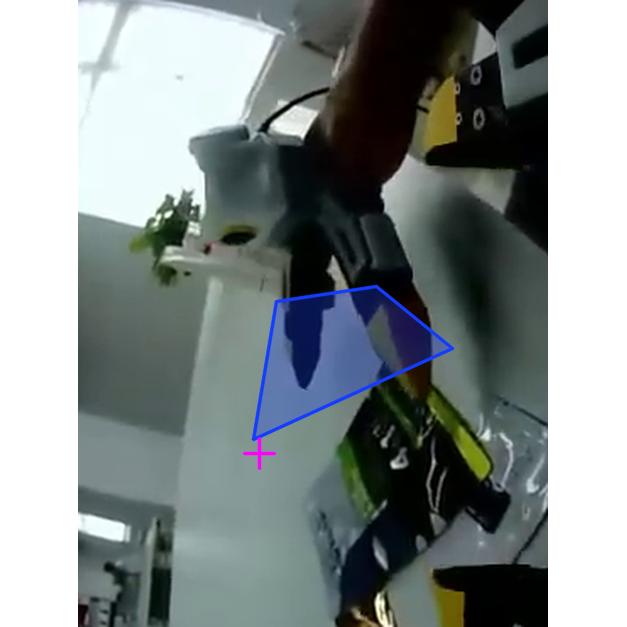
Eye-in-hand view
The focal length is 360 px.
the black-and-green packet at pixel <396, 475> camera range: 19.3 cm
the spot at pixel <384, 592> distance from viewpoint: 15.8 cm
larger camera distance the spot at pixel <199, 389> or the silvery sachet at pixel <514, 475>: the spot at pixel <199, 389>
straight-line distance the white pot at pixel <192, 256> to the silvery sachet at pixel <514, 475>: 48.4 cm
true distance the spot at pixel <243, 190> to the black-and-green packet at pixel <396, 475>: 19.1 cm
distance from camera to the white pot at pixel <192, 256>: 50.2 cm
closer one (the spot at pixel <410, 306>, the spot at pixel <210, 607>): the spot at pixel <410, 306>
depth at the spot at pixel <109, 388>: 326.7 cm
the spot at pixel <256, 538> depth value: 34.7 cm
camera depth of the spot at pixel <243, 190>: 20.1 cm
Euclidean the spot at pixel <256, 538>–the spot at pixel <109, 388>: 360.6 cm
